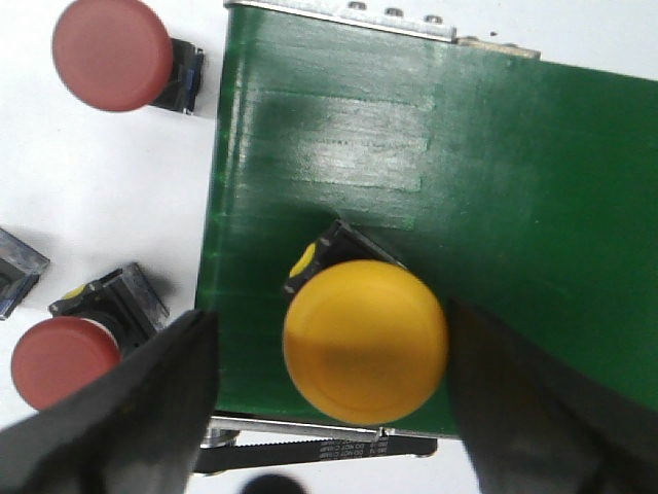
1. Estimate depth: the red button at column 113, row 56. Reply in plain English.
The red button at column 113, row 56 lies at roughly 0.166 m from the camera.
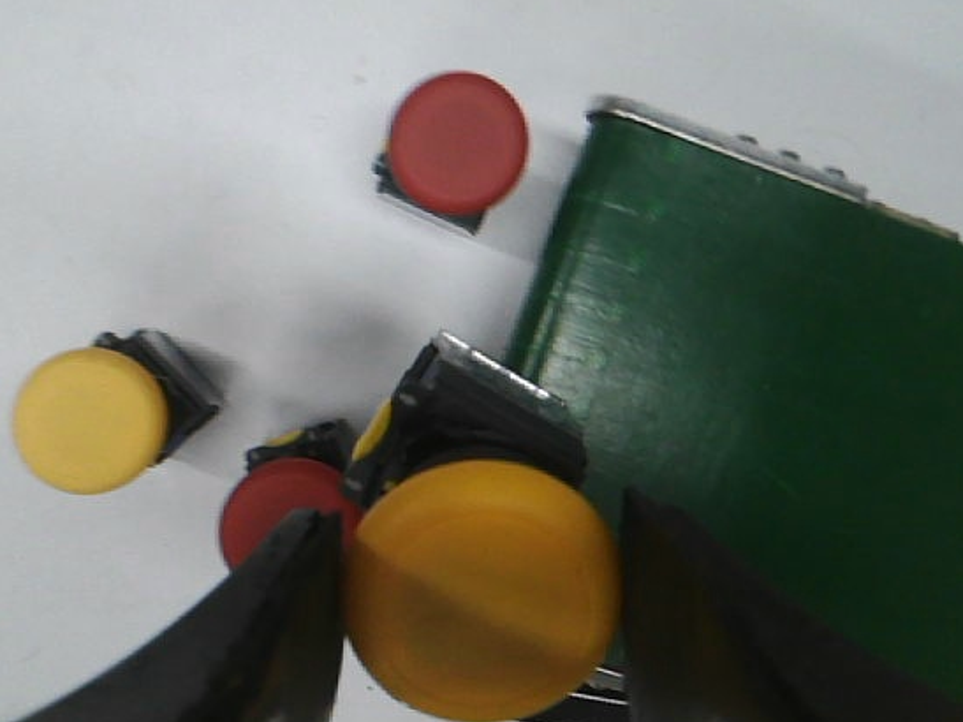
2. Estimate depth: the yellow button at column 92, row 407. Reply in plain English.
The yellow button at column 92, row 407 lies at roughly 0.225 m from the camera.
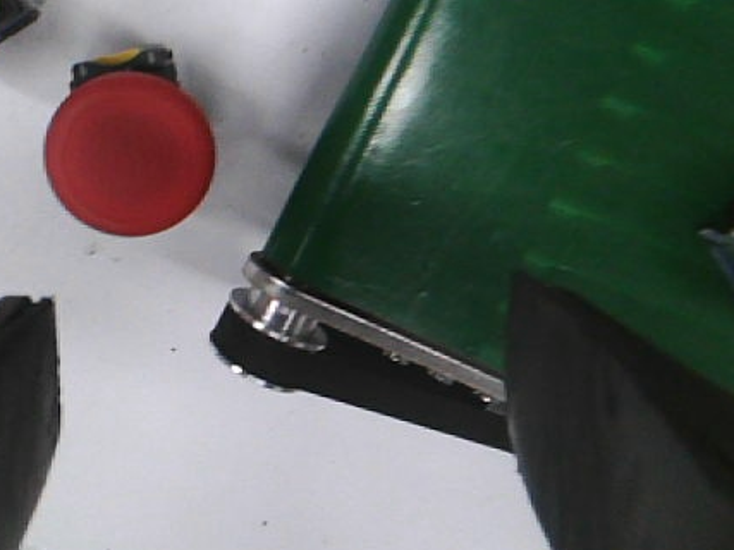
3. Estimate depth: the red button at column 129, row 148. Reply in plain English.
The red button at column 129, row 148 lies at roughly 0.192 m from the camera.
